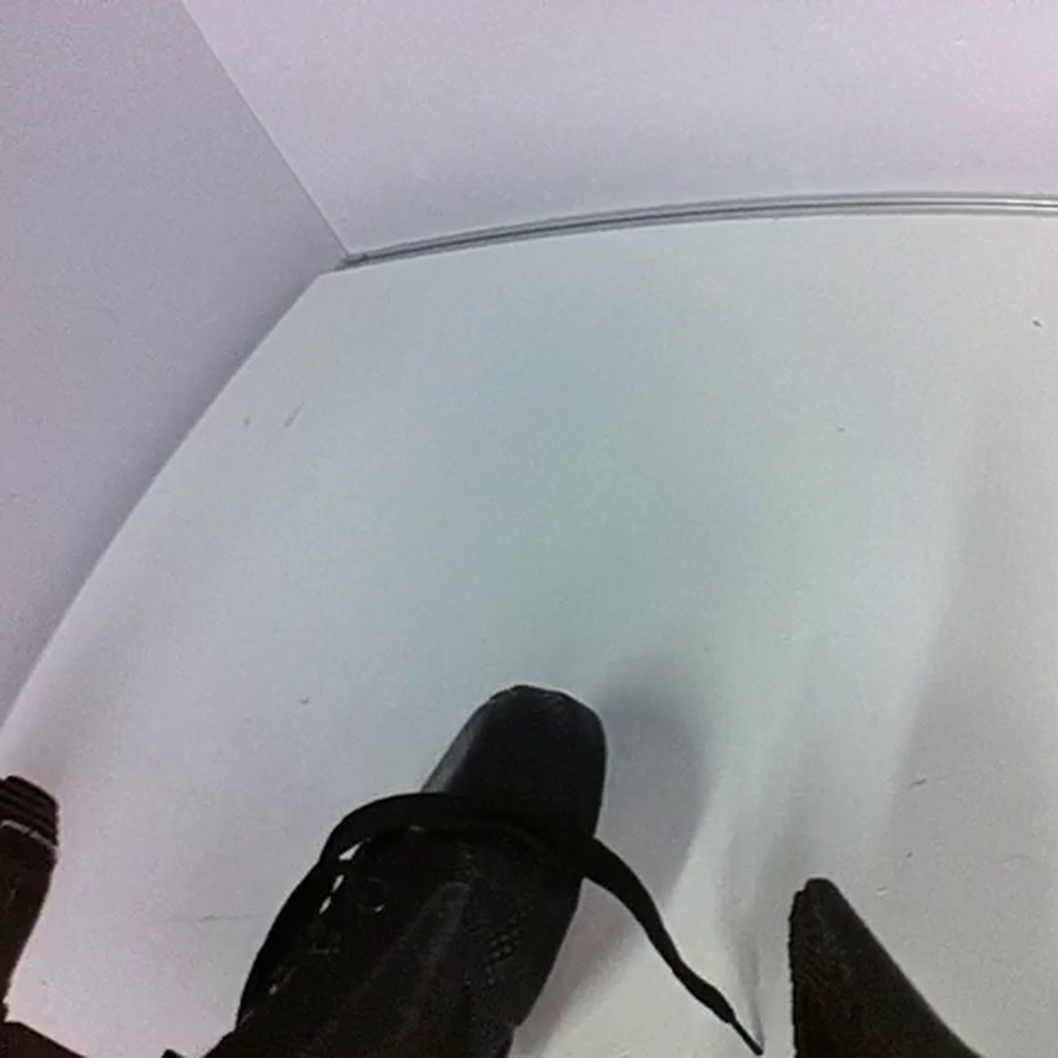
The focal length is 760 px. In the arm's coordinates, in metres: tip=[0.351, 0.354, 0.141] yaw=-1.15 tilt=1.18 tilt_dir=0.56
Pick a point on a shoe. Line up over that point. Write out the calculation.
Shoe: pixel (413, 946)
Going straight down, the gripper lands at: (810, 985)
Gap right in the image ≈ -0.020 m
Gap up in the image ≈ -0.008 m (measured parallel to the ground, though from here the point appears above the landing spot)
Image right, in the arm's axes = (cos(yaw), sin(yaw)) = (cos(-1.15), sin(-1.15)) = (0.408, -0.913)
Image up, in the arm's axes = (-sin(yaw), cos(yaw)) = (0.913, 0.408)
Move = gap right × image right + gap up × image up = -0.020 × (0.408, -0.913) + (-0.008) × (0.913, 0.408) = (-0.015, 0.015) m
Target = tip + move = (0.351, 0.354) + (-0.015, 0.015) = (0.336, 0.369) m
Length of the move = √((-0.015)² + 0.015²) = 0.021 m
Lined up before the move (within 0.02 m)? 0.021 ≥ 0.02, so no
